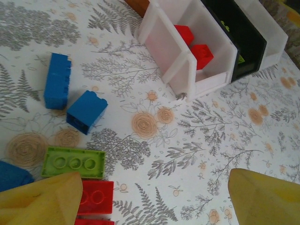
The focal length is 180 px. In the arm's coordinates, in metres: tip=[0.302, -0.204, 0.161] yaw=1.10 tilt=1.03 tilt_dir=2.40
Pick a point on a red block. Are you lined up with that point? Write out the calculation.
Red block: at (96, 197)
Going straight down, the gripper lands at: (108, 199)
Offset right in the image ≈ -0.013 m
Offset up in the image ≈ 0.000 m
Image right, in the arm's axes = (cos(yaw), sin(yaw)) = (cos(1.10), sin(1.10)) = (0.454, 0.891)
Image up, in the arm's axes = (-sin(yaw), cos(yaw)) = (-0.891, 0.454)
Move = offset right × image right + offset up × image up = -0.013 × (0.454, 0.891) + 0.000 × (-0.891, 0.454) = (-0.006, -0.012) m
Goal = tip + move = (0.302, -0.204) + (-0.006, -0.012) = (0.296, -0.216) m
Distance to move = √((-0.006)² + (-0.012)²) = 0.013 m
Lined up (within 0.02 m)? 0.013 < 0.02, so yes
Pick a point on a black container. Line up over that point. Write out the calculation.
Black container: at (243, 39)
Going straight down, the gripper lands at: (108, 199)
Offset right in the image ≈ 0.262 m
Offset up in the image ≈ 0.328 m
Image right, in the arm's axes = (cos(yaw), sin(yaw)) = (cos(1.10), sin(1.10)) = (0.454, 0.891)
Image up, in the arm's axes = (-sin(yaw), cos(yaw)) = (-0.891, 0.454)
Move = offset right × image right + offset up × image up = 0.262 × (0.454, 0.891) + 0.328 × (-0.891, 0.454) = (-0.173, 0.382) m
Goal = tip + move = (0.302, -0.204) + (-0.173, 0.382) = (0.129, 0.178) m
Distance to move = √((-0.173)² + 0.382²) = 0.419 m
Lined up already (within 0.02 m)? 0.419 ≥ 0.02, so no
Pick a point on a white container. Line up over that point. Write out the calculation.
White container: at (161, 44)
Going straight down, the gripper lands at: (108, 199)
Offset right in the image ≈ 0.057 m
Offset up in the image ≈ 0.228 m
Image right, in the arm's axes = (cos(yaw), sin(yaw)) = (cos(1.10), sin(1.10)) = (0.454, 0.891)
Image up, in the arm's axes = (-sin(yaw), cos(yaw)) = (-0.891, 0.454)
Move = offset right × image right + offset up × image up = 0.057 × (0.454, 0.891) + 0.228 × (-0.891, 0.454) = (-0.177, 0.154) m
Goal = tip + move = (0.302, -0.204) + (-0.177, 0.154) = (0.125, -0.050) m
Distance to move = √((-0.177)² + 0.154²) = 0.235 m
Lined up already (within 0.02 m)? 0.235 ≥ 0.02, so no
